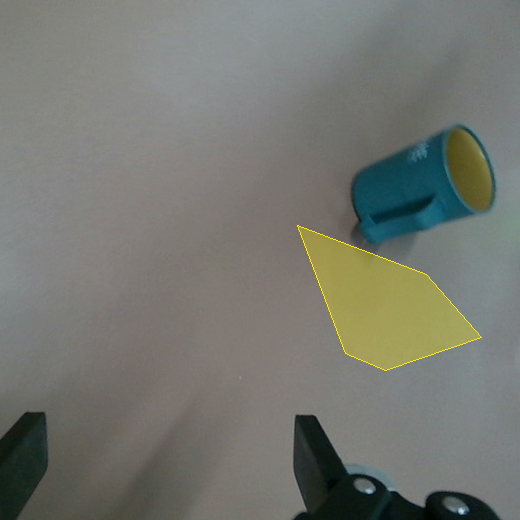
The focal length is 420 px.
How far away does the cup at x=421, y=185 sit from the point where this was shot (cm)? about 34.8cm
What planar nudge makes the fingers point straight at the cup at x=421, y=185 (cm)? right 19.6cm, up 11.1cm
